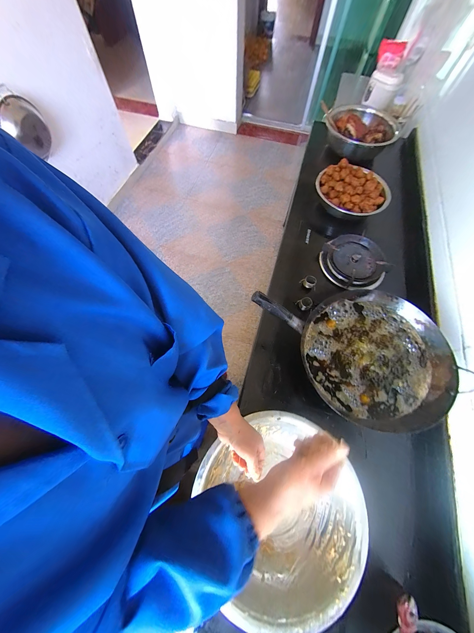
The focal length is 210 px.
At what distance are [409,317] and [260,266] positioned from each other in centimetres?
123.8

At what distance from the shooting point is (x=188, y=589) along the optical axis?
0.222 meters

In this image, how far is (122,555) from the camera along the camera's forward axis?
208 millimetres

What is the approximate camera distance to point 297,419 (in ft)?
1.722

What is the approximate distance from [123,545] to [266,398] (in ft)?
1.518

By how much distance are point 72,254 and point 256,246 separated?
176.9 centimetres

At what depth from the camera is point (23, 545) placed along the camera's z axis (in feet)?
0.491

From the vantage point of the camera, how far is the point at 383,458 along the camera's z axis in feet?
2.033

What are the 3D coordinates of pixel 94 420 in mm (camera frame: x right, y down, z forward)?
(-113, 82, 169)

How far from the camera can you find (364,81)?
179.2 cm

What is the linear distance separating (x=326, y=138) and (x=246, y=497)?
1537mm

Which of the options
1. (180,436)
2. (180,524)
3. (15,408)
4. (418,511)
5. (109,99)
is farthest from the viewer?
(109,99)

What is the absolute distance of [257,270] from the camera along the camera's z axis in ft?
5.609

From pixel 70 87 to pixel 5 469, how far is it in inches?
94.21

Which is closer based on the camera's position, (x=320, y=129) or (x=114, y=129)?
(x=320, y=129)

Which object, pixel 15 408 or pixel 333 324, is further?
pixel 333 324

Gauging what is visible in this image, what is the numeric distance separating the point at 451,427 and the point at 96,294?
0.856 metres

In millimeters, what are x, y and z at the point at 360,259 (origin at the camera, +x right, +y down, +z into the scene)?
(471, -218, 816)

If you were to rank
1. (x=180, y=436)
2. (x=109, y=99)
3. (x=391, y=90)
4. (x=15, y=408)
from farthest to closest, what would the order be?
(x=109, y=99) > (x=391, y=90) > (x=180, y=436) > (x=15, y=408)

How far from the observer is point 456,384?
51.0 centimetres

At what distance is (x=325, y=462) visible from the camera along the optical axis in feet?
0.989

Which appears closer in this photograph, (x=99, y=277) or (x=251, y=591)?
(x=99, y=277)

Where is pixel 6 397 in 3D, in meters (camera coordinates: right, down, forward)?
(-0.139, 0.049, 0.129)
